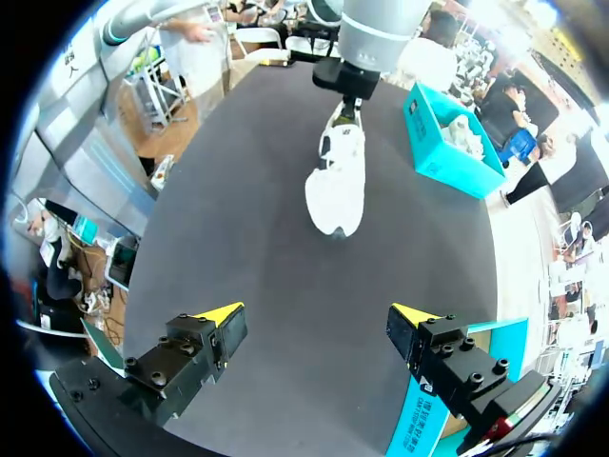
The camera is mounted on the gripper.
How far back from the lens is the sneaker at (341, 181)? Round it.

35 cm.

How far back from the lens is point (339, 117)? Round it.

35 cm.

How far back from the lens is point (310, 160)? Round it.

46 cm.

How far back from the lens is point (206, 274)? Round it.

34 cm.

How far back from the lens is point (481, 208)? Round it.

51 cm.

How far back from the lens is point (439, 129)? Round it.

39 cm.

